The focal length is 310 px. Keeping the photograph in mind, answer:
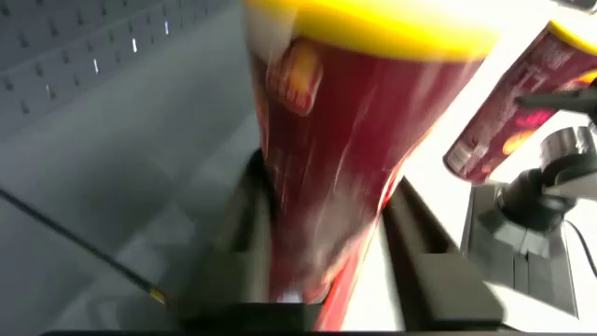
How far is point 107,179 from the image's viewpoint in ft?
0.824

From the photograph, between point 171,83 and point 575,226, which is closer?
point 171,83

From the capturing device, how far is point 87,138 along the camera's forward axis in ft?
0.889

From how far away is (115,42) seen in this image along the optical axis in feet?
1.042

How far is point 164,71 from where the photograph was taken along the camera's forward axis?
0.347 m

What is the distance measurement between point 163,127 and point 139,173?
0.186ft

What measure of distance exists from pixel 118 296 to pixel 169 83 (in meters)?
0.225

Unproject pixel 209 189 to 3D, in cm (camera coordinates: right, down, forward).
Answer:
(-7.6, 1.1, 26.3)

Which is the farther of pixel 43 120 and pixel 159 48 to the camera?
pixel 159 48

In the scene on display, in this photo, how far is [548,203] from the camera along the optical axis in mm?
459

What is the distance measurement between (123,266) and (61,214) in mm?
66

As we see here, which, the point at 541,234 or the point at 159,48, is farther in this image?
the point at 541,234

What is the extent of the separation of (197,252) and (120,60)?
24.0 cm

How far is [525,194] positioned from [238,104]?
1.495ft

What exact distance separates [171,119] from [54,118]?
99mm

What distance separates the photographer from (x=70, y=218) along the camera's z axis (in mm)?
227

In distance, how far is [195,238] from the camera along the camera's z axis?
0.773ft

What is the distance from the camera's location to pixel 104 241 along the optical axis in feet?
0.729

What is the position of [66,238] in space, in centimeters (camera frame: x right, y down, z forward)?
(-16.5, 4.3, 21.9)

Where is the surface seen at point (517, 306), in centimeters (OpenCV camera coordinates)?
(30.6, 18.0, 43.1)

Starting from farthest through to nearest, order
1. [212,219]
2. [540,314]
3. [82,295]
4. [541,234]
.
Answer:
1. [541,234]
2. [540,314]
3. [212,219]
4. [82,295]

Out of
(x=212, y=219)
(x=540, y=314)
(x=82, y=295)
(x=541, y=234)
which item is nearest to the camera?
(x=82, y=295)

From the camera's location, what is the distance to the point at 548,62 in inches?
12.83
